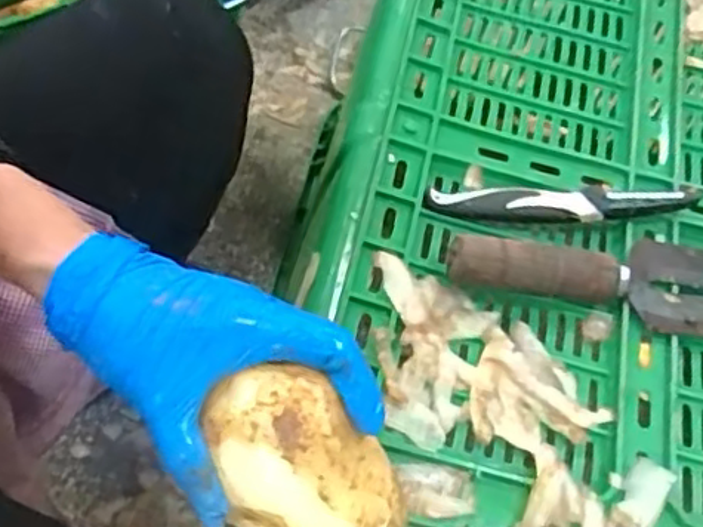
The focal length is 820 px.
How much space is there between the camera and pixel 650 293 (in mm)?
498

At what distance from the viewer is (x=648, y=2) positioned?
63.5 centimetres

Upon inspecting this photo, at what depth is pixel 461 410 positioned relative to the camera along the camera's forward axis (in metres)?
0.452

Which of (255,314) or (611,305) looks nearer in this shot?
(255,314)

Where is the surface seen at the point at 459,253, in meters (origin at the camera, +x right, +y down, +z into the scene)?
(0.061, -0.005, 0.471)

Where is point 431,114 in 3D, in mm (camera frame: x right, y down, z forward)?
(52, -97, 545)

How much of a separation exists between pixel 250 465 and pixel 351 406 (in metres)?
0.051

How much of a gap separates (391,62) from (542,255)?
178mm

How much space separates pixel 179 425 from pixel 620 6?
481 millimetres

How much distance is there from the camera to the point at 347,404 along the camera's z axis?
350mm

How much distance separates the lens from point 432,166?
52.9cm

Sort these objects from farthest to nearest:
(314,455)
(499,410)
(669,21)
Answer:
(669,21) → (499,410) → (314,455)

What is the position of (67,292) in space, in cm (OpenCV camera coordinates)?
(-11.2, 1.1, 31.8)

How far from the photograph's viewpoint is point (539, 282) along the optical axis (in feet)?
1.560

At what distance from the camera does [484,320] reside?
0.480m

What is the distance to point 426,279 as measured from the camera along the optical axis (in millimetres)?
491

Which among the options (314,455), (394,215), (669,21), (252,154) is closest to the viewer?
(314,455)

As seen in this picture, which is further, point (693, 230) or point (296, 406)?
point (693, 230)

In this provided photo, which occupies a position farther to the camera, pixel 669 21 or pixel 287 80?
pixel 287 80

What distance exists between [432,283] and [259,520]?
0.205m

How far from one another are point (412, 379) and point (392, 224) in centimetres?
10.3

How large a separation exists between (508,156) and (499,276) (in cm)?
10.6

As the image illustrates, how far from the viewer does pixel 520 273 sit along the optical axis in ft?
1.553
